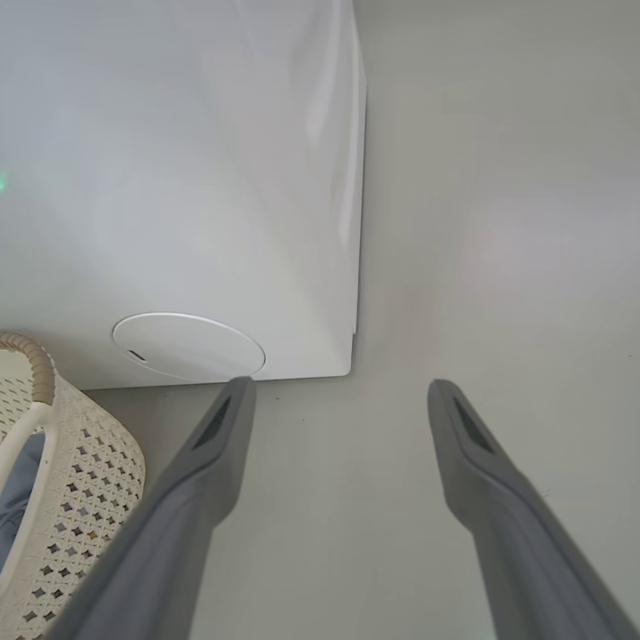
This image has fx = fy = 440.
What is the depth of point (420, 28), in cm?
63.2
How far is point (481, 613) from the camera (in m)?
0.256
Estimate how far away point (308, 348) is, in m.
0.298
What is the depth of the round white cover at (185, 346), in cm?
30.2
